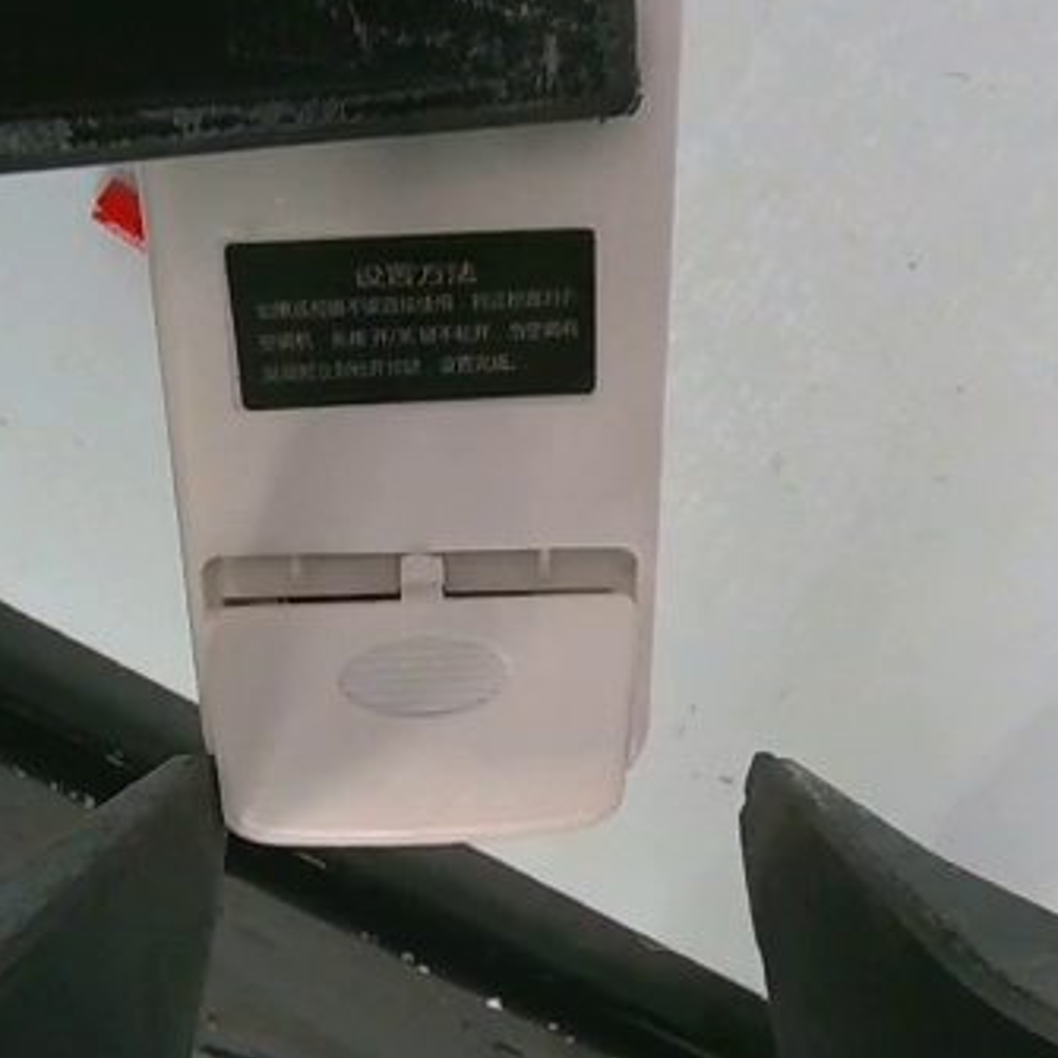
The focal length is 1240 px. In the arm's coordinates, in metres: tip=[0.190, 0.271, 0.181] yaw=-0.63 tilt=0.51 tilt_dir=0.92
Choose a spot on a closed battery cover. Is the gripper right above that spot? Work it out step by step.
Closed battery cover: pixel (418, 680)
Going straight down, the gripper lands at: (480, 777)
Gap right in the image ≈ -0.008 m
Gap up in the image ≈ 0.014 m
Image right, in the arm's axes = (cos(yaw), sin(yaw)) = (cos(-0.63), sin(-0.63)) = (0.808, -0.589)
Image up, in the arm's axes = (-sin(yaw), cos(yaw)) = (0.589, 0.808)
Move = gap right × image right + gap up × image up = -0.008 × (0.808, -0.589) + 0.014 × (0.589, 0.808) = (0.002, 0.016) m
New position = tip + move = (0.190, 0.271) + (0.002, 0.016) = (0.192, 0.287) m
Distance to move = √(0.002² + 0.016²) = 0.016 m
Lined up (within 0.02 m)? 0.016 < 0.02, so yes
